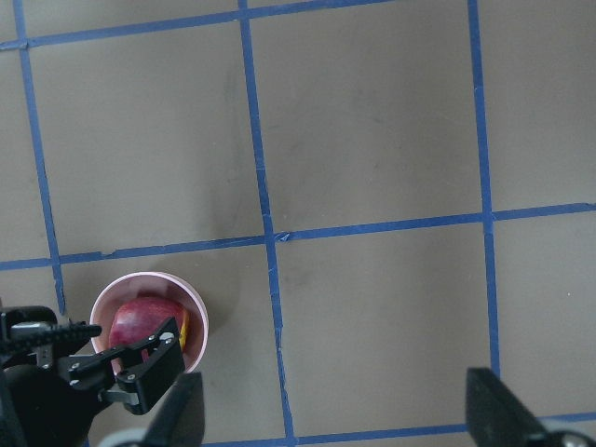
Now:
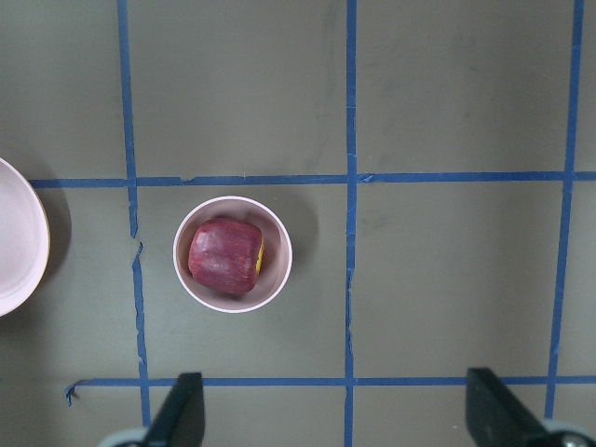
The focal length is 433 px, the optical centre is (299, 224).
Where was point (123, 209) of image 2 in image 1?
[49, 287]
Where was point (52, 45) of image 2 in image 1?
out of view
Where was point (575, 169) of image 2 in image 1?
[493, 210]
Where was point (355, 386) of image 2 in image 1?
[297, 445]
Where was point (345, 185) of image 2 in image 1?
[264, 246]
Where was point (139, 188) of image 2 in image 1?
[62, 266]
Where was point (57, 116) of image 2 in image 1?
out of view
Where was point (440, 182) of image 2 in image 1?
[358, 235]
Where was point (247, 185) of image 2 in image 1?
[166, 254]
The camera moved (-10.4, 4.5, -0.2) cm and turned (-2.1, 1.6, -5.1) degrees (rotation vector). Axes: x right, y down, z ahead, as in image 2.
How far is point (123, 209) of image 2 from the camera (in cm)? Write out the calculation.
Match in image 1: (49, 287)
Lens distortion: small
Without the rotation = (49, 287) rotated by (2.1, -1.6, 5.1) degrees = (30, 249)
Shift in x = 30 - 123 = -93 px
Pixels from centre = 30 - 299 = -269 px
Depth = (focal length × move right - pixels from centre × move ahead) / shift = (433 × (-10.4) - (-269) × (-0.2)) / (-93) = (-4503.2 - 53.8) / (-93) = -4557 / (-93) = 49.0 cm
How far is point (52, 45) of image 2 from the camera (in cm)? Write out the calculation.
Match in image 1: out of view, so can't triangulate
Estimated depth ≈ 46.0 cm
